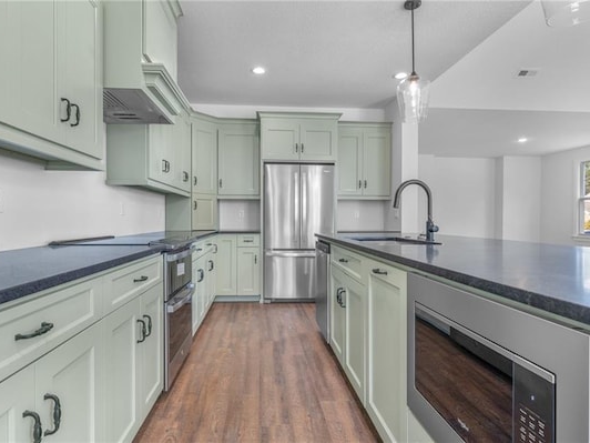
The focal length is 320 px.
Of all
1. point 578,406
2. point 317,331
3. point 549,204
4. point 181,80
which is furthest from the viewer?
point 549,204

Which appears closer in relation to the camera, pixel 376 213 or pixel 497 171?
pixel 376 213

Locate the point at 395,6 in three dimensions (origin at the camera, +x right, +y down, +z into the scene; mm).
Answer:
(723, -1555, 2304)

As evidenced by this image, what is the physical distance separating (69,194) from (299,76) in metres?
2.55

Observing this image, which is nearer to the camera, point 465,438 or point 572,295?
point 572,295

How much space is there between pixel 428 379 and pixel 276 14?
2539 mm

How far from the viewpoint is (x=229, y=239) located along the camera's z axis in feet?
13.3

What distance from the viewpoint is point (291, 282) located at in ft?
13.2

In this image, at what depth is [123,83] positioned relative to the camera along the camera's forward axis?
1.71 meters

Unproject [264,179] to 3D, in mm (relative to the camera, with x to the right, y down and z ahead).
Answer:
(-390, -533, 3992)

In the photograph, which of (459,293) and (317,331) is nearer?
(459,293)

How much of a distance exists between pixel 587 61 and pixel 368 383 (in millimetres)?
4415

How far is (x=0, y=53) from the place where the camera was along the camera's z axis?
3.26ft

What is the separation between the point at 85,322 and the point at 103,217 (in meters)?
1.52

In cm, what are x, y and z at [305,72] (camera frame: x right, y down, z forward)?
(11, -158, 338)

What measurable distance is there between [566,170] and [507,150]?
1.49 m

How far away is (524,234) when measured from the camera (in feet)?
25.6

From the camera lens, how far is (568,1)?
150 cm

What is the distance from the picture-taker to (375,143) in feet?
14.4

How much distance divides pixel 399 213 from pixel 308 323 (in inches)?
72.6

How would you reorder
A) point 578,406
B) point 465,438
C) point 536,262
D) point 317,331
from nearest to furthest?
point 578,406 → point 465,438 → point 536,262 → point 317,331

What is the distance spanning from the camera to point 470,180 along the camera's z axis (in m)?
7.82

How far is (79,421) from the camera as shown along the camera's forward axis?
0.99 meters
